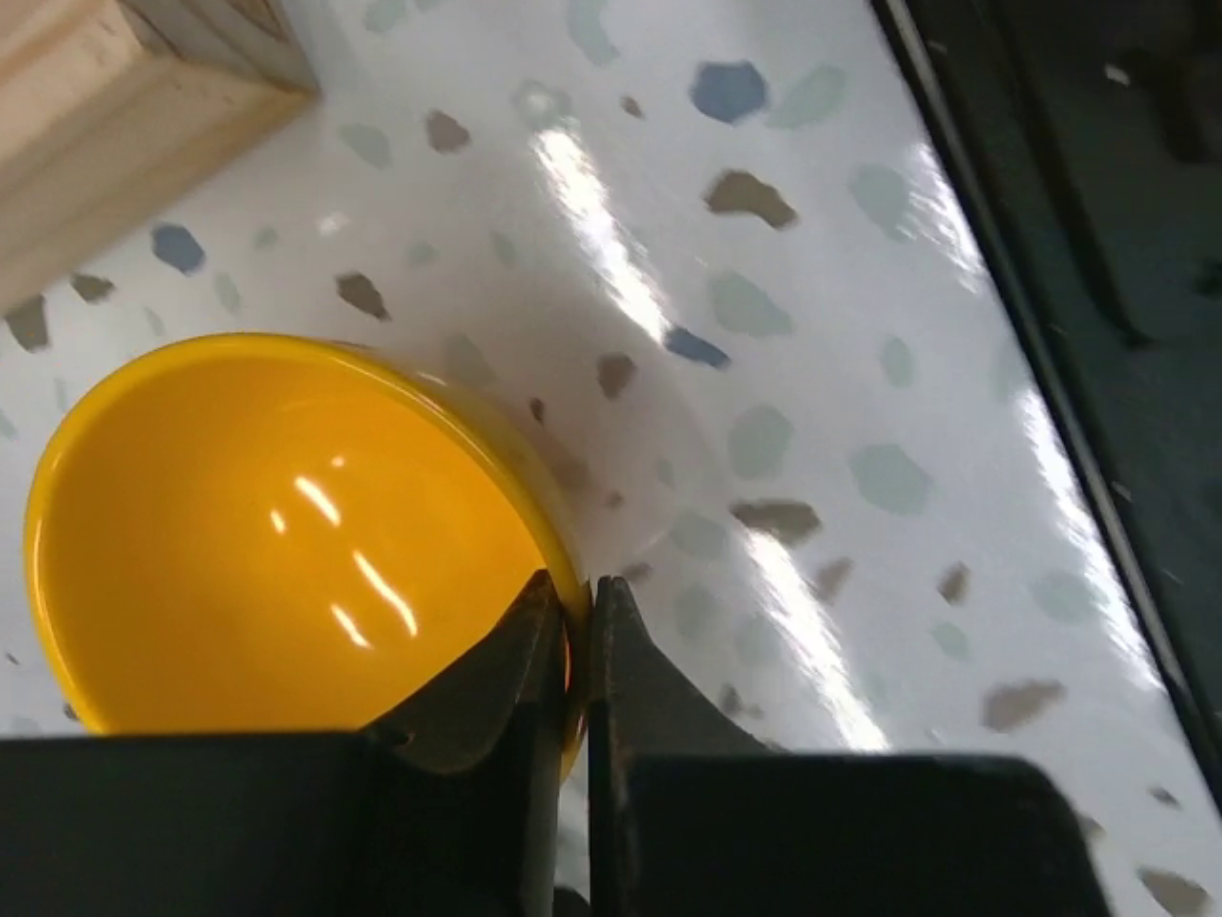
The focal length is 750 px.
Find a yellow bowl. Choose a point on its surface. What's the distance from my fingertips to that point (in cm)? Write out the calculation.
Where the fingertips would meet: at (582, 587), depth: about 14.8 cm
Yellow bowl: at (273, 530), depth: about 16.8 cm
Ahead = object depth - fingertip depth = 16.8 - 14.8 = 2.0 cm
Right of the fingertips: about -7.1 cm
Down from the fingertips: about -1.0 cm
Straight-line distance = sqrt(ahead^2 + right^2 + down^2) = sqrt(2.0^2 + (-7.1)^2 + (-1.0)^2) = 7.4 cm
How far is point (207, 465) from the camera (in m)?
0.155
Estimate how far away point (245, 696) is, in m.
0.165
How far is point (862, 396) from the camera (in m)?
0.165
